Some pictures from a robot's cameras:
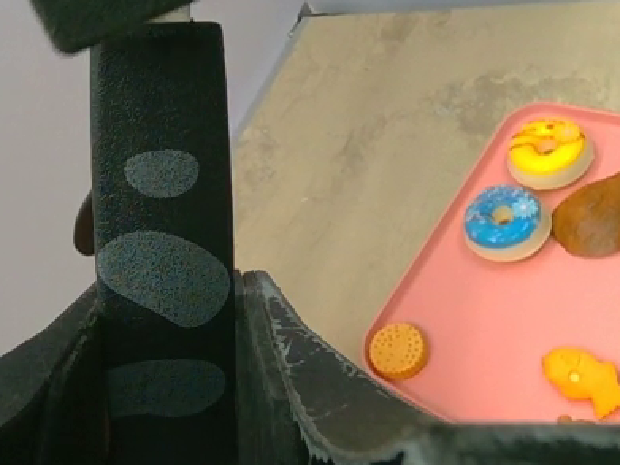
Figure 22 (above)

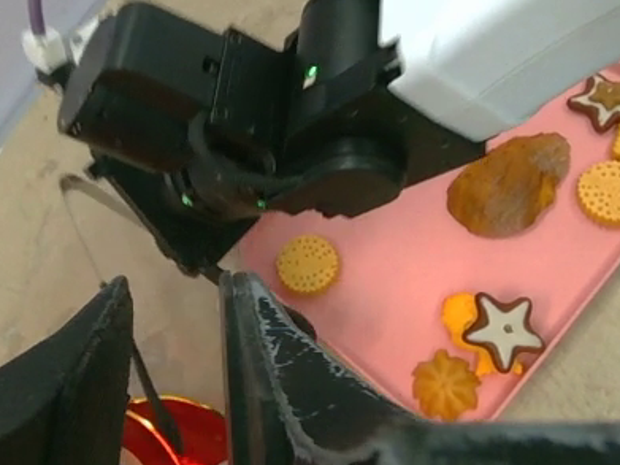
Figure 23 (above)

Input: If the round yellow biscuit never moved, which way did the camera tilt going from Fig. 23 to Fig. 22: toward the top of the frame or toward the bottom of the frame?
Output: toward the top of the frame
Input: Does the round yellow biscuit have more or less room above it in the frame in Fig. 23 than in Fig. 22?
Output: less
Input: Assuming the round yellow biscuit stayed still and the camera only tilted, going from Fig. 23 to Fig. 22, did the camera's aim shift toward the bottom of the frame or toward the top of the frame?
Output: toward the top of the frame
